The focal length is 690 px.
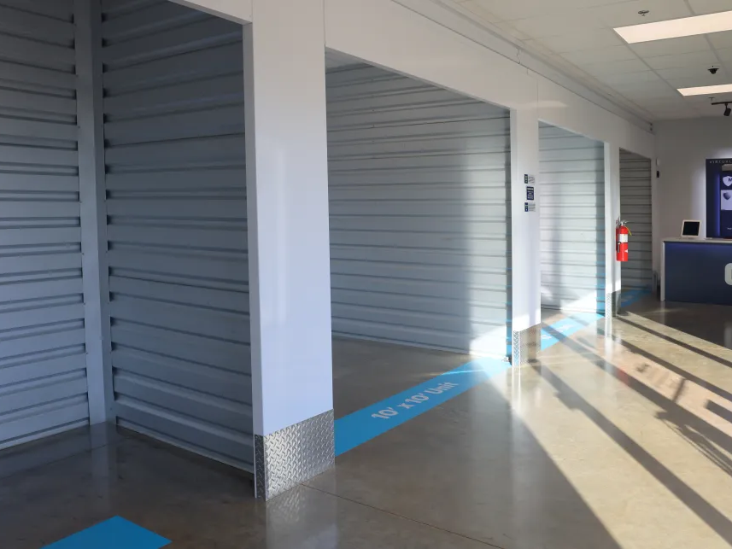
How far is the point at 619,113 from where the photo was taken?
436 inches

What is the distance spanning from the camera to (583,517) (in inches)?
137

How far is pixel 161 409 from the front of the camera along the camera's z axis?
4.62 meters

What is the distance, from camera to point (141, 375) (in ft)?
15.6

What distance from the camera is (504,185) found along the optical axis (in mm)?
7048

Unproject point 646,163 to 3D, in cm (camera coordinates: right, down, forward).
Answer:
(537, -213, 1332)

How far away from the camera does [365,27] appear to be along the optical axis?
4.48 metres

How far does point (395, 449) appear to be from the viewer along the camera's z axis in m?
4.54

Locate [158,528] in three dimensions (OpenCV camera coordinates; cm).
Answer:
(-102, 125, 335)

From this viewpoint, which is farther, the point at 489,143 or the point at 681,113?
the point at 681,113

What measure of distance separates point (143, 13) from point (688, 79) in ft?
24.3

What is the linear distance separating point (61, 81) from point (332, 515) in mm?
3482

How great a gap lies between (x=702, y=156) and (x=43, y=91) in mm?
12123

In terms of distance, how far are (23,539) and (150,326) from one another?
1.68 meters

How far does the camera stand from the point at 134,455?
4356 millimetres

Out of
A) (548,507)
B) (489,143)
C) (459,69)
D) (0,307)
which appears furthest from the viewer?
(489,143)

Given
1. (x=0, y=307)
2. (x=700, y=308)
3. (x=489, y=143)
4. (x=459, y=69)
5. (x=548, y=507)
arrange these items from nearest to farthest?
(x=548, y=507) < (x=0, y=307) < (x=459, y=69) < (x=489, y=143) < (x=700, y=308)

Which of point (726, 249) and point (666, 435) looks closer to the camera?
point (666, 435)

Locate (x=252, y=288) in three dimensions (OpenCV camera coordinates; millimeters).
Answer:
(-608, 73, 3671)

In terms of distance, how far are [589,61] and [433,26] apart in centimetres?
304

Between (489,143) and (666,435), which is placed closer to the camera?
(666,435)

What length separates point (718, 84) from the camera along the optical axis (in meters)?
9.58

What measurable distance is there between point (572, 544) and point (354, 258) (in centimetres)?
543
